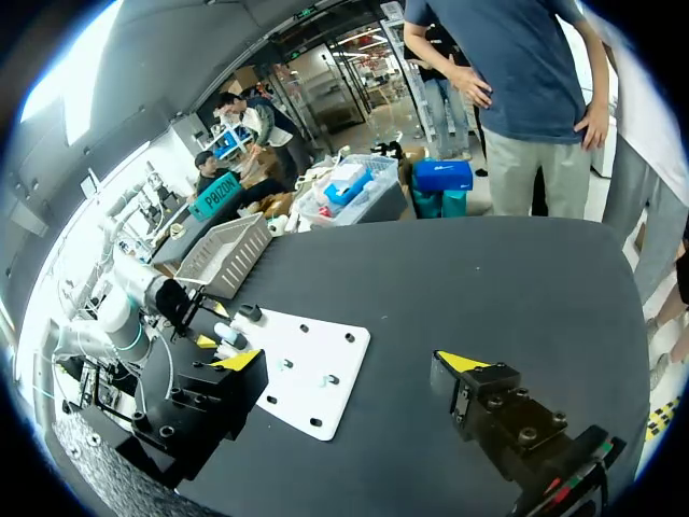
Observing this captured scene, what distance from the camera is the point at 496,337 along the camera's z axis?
0.722ft

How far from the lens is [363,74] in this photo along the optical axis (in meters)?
3.610

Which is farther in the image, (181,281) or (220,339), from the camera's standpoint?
(181,281)

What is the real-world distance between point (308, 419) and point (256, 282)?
345mm

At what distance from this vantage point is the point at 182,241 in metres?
1.287

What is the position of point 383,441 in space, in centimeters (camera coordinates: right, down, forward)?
(3.8, 18.8, 19.7)

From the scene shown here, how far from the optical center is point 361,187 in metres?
0.782

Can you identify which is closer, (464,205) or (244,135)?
(464,205)

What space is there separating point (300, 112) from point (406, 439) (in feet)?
12.805

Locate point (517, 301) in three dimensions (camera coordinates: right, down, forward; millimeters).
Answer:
(218, 40, 234)

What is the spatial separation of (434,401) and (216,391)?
0.740 feet

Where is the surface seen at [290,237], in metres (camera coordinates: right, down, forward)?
(-0.153, -0.085, 0.571)

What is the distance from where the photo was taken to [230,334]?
13.09 inches

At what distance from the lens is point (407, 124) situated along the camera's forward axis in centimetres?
316.8

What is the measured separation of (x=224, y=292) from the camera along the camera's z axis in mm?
479

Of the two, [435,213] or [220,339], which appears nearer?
[220,339]

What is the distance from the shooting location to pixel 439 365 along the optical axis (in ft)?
0.295

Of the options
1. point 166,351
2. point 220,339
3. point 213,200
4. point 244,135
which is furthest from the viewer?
point 244,135

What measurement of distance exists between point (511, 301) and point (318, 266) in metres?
0.342

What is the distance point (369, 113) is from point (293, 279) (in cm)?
500.0

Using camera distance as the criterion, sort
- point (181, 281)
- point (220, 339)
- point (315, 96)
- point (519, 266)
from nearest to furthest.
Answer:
point (519, 266)
point (220, 339)
point (181, 281)
point (315, 96)

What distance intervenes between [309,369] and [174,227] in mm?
1859

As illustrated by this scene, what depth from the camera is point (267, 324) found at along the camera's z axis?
376mm
